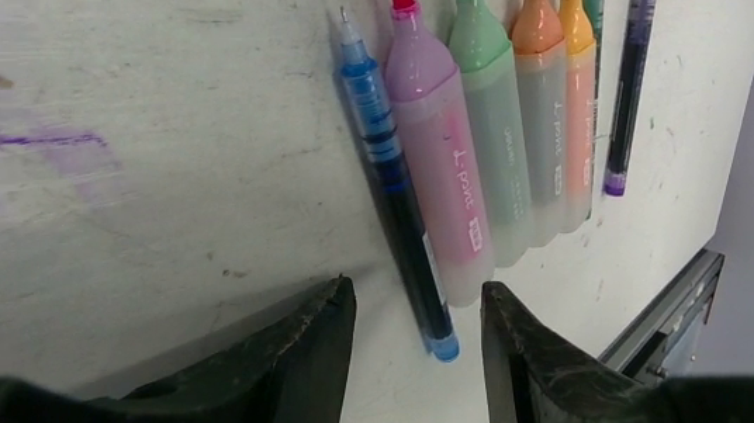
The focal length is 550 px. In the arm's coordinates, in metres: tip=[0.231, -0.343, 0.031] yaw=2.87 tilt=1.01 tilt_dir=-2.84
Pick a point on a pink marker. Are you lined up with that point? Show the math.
Pink marker: at (424, 85)
Where the gripper would land if it went straight down: (368, 274)
Offset right in the picture: about 0.010 m
Offset up in the picture: about 0.054 m
Picture right, in the arm's axes = (cos(yaw), sin(yaw)) = (cos(2.87), sin(2.87)) = (-0.963, 0.268)
Picture up, in the arm's axes = (-sin(yaw), cos(yaw)) = (-0.268, -0.963)
Move = offset right * picture right + offset up * picture up = 0.010 * (-0.963, 0.268) + 0.054 * (-0.268, -0.963) = (-0.024, -0.049) m
New position = tip + move = (0.231, -0.343) + (-0.024, -0.049) = (0.207, -0.392) m
Length of the move = sqrt((-0.024)^2 + (-0.049)^2) = 0.055 m
Lined up (within 0.02 m)? 0.055 >= 0.02, so no
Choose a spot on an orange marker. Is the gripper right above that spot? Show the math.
Orange marker: at (577, 27)
Where the gripper would land if it went straight down: (368, 274)
Offset right in the picture: about 0.092 m
Offset up in the picture: about 0.063 m
Picture right, in the arm's axes = (cos(yaw), sin(yaw)) = (cos(2.87), sin(2.87)) = (-0.963, 0.268)
Picture up, in the arm's axes = (-sin(yaw), cos(yaw)) = (-0.268, -0.963)
Move = offset right * picture right + offset up * picture up = 0.092 * (-0.963, 0.268) + 0.063 * (-0.268, -0.963) = (-0.105, -0.036) m
New position = tip + move = (0.231, -0.343) + (-0.105, -0.036) = (0.126, -0.379) m
Length of the move = sqrt((-0.105)^2 + (-0.036)^2) = 0.111 m
Lined up (within 0.02 m)? 0.111 >= 0.02, so no
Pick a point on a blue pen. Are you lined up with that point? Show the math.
Blue pen: at (362, 76)
Where the gripper would land if it went straight down: (368, 274)
Offset right in the picture: about -0.005 m
Offset up in the picture: about 0.057 m
Picture right, in the arm's axes = (cos(yaw), sin(yaw)) = (cos(2.87), sin(2.87)) = (-0.963, 0.268)
Picture up, in the arm's axes = (-sin(yaw), cos(yaw)) = (-0.268, -0.963)
Move = offset right * picture right + offset up * picture up = -0.005 * (-0.963, 0.268) + 0.057 * (-0.268, -0.963) = (-0.010, -0.056) m
New position = tip + move = (0.231, -0.343) + (-0.010, -0.056) = (0.221, -0.399) m
Length of the move = sqrt((-0.010)^2 + (-0.056)^2) = 0.057 m
Lined up (within 0.02 m)? 0.057 >= 0.02, so no
